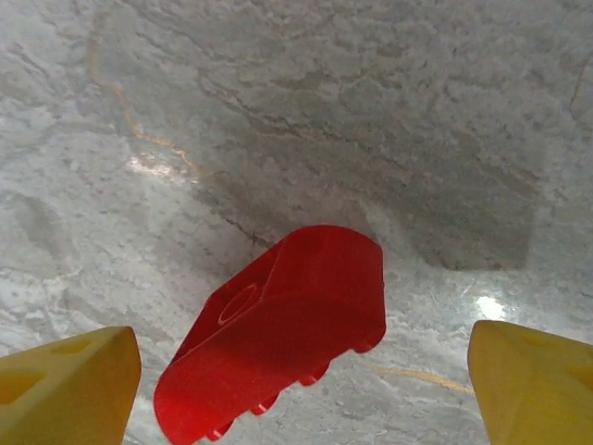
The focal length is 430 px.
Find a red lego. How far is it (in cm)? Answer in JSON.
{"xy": [306, 304], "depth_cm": 8.3}
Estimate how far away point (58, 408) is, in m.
0.07
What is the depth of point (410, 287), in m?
0.11
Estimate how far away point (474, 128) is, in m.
0.10
